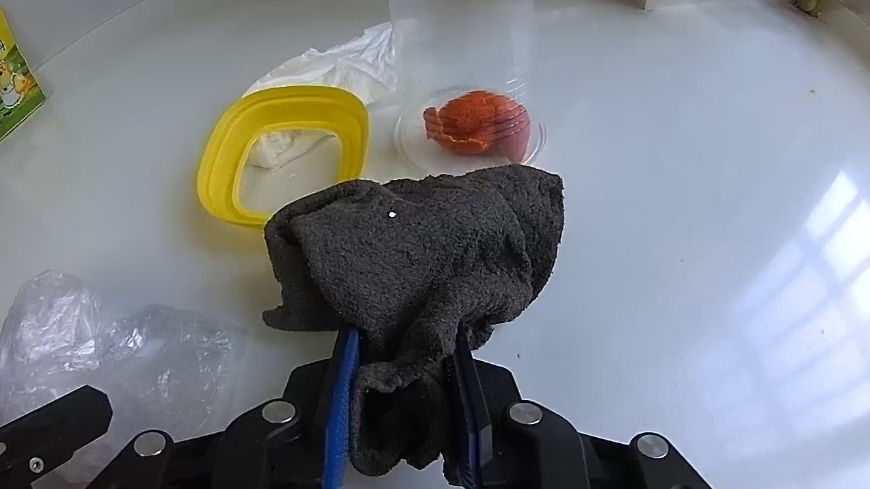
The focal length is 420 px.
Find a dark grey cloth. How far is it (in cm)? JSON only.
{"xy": [418, 249], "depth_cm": 11.8}
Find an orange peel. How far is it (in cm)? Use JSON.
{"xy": [477, 123], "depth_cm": 16.2}
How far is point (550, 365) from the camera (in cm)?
12.2
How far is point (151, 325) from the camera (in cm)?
15.2
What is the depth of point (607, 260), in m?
0.140
